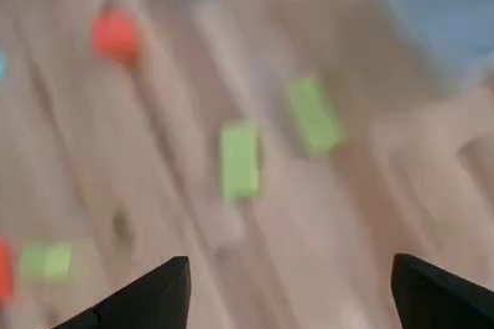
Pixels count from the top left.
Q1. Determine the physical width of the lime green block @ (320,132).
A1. 3.3 cm

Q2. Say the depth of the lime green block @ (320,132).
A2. 34.0 cm

